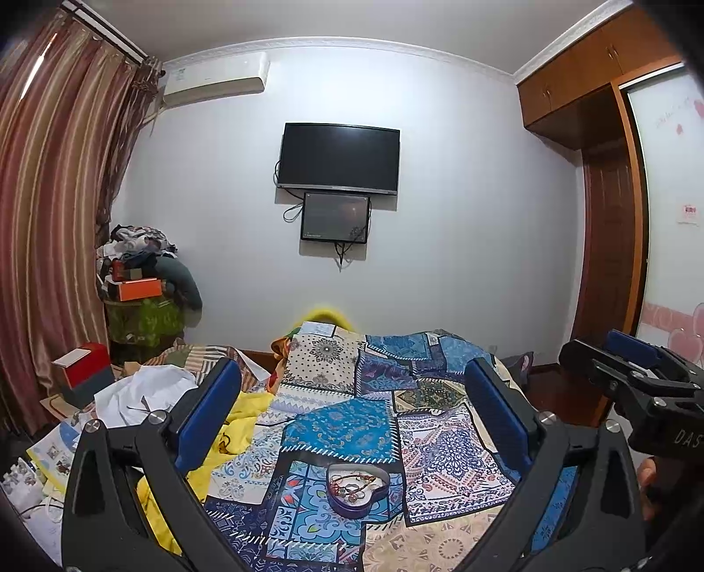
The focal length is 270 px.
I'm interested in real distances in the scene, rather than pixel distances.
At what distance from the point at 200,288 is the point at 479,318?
6.517 feet

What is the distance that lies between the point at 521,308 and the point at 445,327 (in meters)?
0.673

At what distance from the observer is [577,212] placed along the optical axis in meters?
1.715

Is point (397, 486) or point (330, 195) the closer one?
point (397, 486)

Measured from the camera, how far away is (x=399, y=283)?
1730 mm

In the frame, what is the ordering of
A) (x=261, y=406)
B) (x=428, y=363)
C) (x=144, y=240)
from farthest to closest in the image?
(x=144, y=240)
(x=428, y=363)
(x=261, y=406)

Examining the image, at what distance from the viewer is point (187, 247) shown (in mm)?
1619

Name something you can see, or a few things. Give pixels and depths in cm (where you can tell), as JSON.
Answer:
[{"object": "purple heart-shaped box", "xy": [357, 488], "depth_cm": 31.8}, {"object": "cluttered stand", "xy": [140, 303], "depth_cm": 118.2}, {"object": "wardrobe", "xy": [602, 219]}, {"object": "yellow cloth", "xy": [237, 445], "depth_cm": 47.5}, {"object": "patchwork bedspread", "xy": [444, 448], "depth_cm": 39.0}, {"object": "red box", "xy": [81, 367]}]

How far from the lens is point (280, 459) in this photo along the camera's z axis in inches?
15.70

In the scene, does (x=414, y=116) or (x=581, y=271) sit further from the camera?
(x=581, y=271)

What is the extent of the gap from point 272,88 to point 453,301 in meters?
1.992

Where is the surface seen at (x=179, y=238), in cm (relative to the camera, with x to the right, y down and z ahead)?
(-122.2, -31.7, 160.6)

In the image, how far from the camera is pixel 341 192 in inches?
61.93

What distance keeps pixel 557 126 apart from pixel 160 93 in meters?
3.249

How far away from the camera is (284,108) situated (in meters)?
1.527

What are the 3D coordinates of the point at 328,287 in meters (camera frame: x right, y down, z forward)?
(-0.160, 0.024, 1.715)

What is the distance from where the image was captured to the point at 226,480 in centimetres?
34.4

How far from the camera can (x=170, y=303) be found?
4.750ft
